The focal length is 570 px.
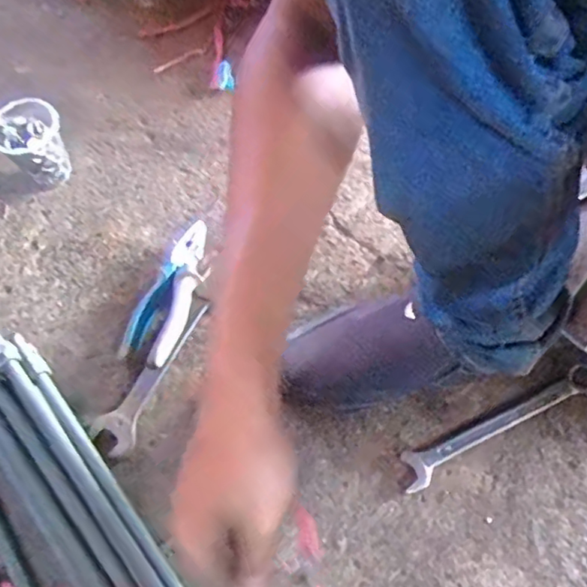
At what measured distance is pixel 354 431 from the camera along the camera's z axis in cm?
51.5

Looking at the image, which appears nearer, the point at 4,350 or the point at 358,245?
the point at 4,350

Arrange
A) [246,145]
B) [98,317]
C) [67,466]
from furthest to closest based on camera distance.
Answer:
[98,317] → [67,466] → [246,145]

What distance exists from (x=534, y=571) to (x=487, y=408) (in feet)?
0.45

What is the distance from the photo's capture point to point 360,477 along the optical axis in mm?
490

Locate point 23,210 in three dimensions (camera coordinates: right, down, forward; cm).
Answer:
(-30.4, -9.3, 64.4)

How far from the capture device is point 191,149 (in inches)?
28.27

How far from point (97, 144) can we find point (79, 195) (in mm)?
88

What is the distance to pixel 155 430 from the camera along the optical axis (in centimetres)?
50.5

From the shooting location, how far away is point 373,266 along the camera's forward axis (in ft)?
2.04

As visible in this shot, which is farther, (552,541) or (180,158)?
(180,158)

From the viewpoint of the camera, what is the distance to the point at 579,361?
21.87 inches

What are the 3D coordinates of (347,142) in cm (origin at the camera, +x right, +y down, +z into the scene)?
(3.4, -9.5, 36.1)

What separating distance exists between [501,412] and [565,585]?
144 millimetres

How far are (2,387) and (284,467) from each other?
298mm

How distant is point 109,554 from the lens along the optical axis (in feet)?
1.43

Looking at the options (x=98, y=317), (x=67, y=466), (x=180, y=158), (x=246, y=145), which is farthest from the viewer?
(x=180, y=158)

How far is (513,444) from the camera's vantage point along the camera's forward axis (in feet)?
1.69

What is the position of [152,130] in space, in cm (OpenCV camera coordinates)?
(-18.4, -21.1, 74.3)

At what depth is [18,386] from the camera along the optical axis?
483 mm

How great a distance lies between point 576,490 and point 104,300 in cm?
47.7

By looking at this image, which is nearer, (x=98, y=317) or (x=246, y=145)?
(x=246, y=145)

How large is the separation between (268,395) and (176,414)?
0.757ft
